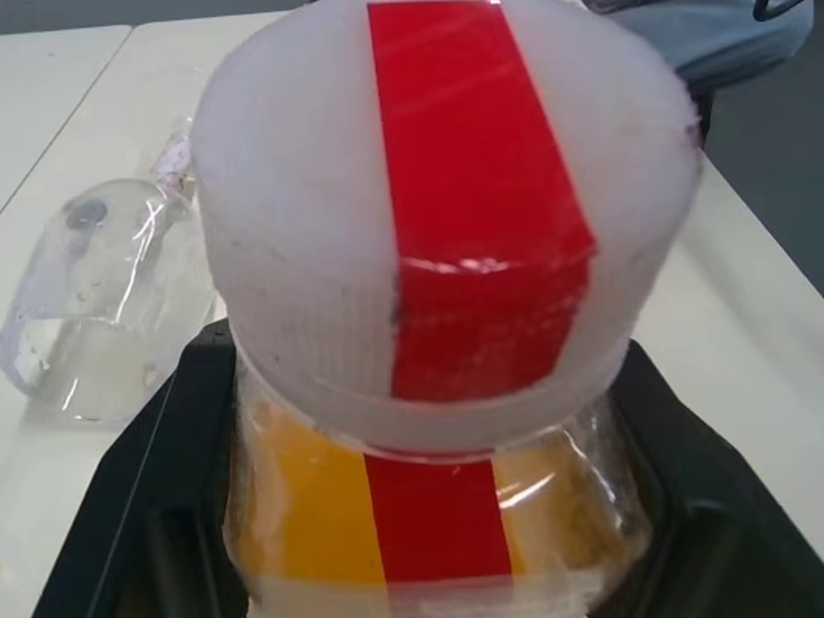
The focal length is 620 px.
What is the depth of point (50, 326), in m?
0.252
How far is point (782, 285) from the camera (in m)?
0.258
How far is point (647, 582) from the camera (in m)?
0.062
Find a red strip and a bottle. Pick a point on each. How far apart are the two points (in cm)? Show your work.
Red strip: at (488, 329), depth: about 5.9 cm
Bottle: at (412, 344), depth: about 5.9 cm
Gap in the image plane: about 0.7 cm
Depth gap = 5.9 - 5.9 = 0.0 cm
Total distance = sqrt(gap in the image plane^2 + depth gap^2) = sqrt(0.7^2 + 0.0^2) = 0.7 cm
